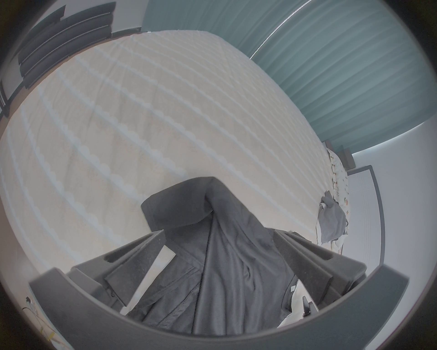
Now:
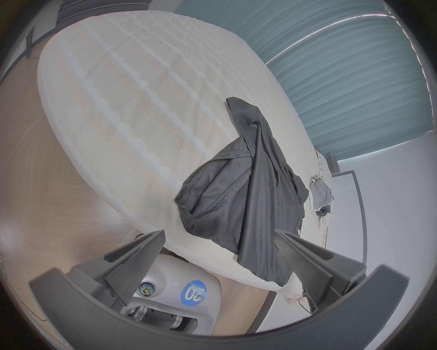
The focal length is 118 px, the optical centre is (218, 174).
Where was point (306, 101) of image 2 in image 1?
[308, 92]
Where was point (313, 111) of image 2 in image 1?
[317, 101]
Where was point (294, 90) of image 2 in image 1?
[291, 80]
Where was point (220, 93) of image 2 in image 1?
[135, 190]
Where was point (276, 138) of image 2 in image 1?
[259, 196]
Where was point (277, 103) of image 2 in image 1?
[266, 116]
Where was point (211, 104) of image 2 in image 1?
[121, 225]
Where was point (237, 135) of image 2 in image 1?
[172, 255]
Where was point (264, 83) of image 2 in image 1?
[244, 92]
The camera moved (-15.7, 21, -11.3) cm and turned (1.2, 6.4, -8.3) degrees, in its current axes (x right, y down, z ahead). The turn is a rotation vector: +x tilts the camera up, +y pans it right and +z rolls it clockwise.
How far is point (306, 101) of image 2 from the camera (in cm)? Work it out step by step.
In image 1: (308, 92)
Lens distortion: too large to triangulate
Depth by eye ≈ 111.9 cm
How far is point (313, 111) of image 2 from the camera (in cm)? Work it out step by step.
In image 1: (317, 101)
Lens distortion: too large to triangulate
Depth by eye ≈ 114.3 cm
